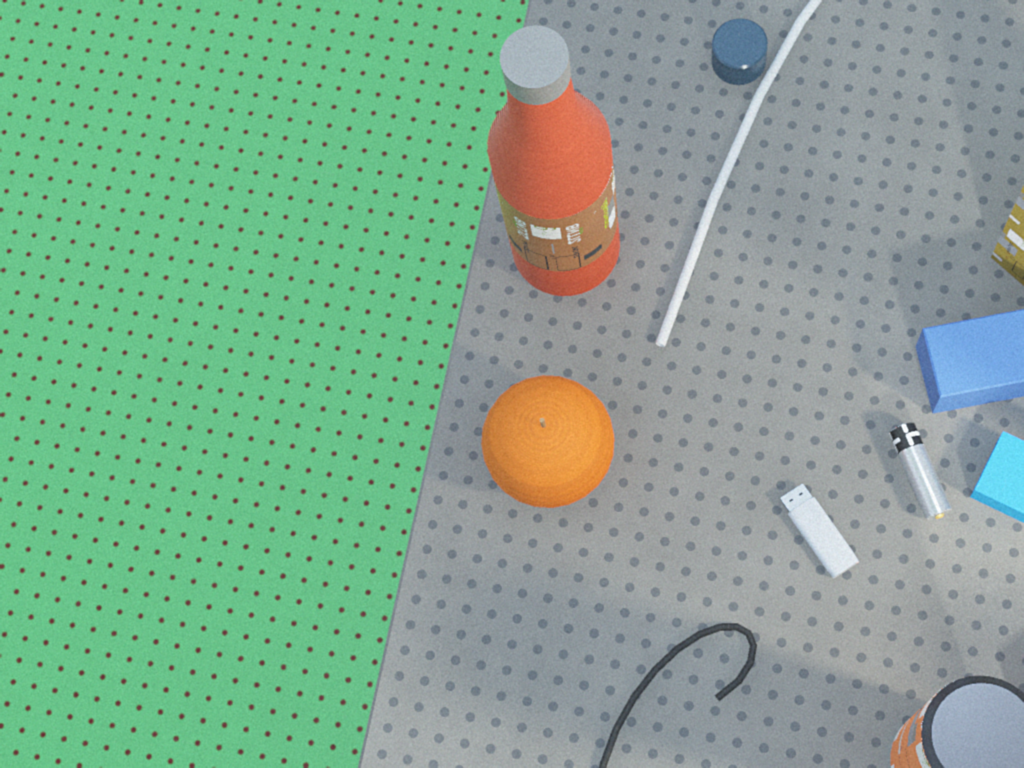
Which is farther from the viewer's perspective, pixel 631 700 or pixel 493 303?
pixel 493 303

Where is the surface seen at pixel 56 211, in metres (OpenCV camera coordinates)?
(-0.442, -0.167, 1.801)

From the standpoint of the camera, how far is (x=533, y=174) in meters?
0.88

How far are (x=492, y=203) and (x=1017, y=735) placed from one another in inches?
16.37

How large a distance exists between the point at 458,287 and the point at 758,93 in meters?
0.73

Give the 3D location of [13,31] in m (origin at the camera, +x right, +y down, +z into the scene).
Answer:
(-0.500, -0.353, 1.861)

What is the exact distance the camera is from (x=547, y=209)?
89.9cm

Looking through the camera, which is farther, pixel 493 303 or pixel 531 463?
pixel 493 303

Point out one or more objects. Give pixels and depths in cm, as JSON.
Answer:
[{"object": "bottle", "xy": [553, 169], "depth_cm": 87.1}, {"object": "battery", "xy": [920, 471], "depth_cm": 96.1}]

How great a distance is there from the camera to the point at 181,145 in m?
1.81

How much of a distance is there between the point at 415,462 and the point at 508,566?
723mm

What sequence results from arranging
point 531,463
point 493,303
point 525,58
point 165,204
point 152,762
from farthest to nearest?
point 165,204 > point 152,762 > point 493,303 > point 531,463 > point 525,58

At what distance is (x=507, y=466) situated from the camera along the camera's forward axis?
941 mm

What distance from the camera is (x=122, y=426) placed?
5.683 ft

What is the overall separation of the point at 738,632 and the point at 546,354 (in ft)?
0.60

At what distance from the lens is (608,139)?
0.89 meters

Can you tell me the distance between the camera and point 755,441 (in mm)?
988

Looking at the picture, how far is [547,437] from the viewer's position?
933 millimetres
